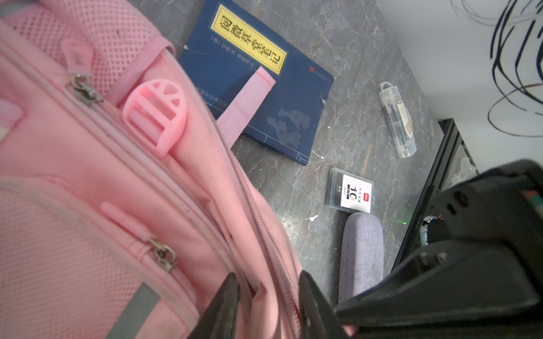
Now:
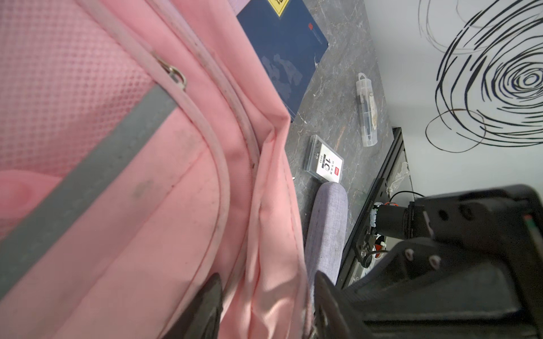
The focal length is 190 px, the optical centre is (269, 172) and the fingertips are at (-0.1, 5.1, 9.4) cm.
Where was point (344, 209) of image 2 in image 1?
[377, 240]
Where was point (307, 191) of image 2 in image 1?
[334, 225]
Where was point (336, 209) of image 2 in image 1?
[366, 243]
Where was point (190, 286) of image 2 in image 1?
out of view
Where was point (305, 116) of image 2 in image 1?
[321, 152]
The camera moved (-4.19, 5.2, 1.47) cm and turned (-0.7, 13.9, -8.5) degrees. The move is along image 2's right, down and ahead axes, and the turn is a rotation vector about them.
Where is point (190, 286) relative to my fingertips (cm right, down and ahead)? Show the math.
Same point in image 1: out of view, so can't triangulate
Estimated depth ≈ 8.6 cm
Right of the camera ≈ -3.6 cm
Down from the camera ≈ 4.8 cm
From the fingertips = (right, down, depth) - fingertips = (-3.6, 4.8, 8.6) - (-0.1, 5.1, 9.4) = (-3.5, -0.3, -0.8) cm
Between the fingers? maybe
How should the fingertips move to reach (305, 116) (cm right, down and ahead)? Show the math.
Same point in image 1: (321, 152)
Lens distortion: small, but non-square pixels can throw off triangulation
Estimated depth ≈ 28.2 cm
Right of the camera ≈ 5.3 cm
Down from the camera ≈ -7.8 cm
From the fingertips = (right, down, depth) - fingertips = (5.3, -7.8, 28.2) - (-0.1, 5.1, 9.4) = (5.4, -12.9, 18.8) cm
Between the fingers? no
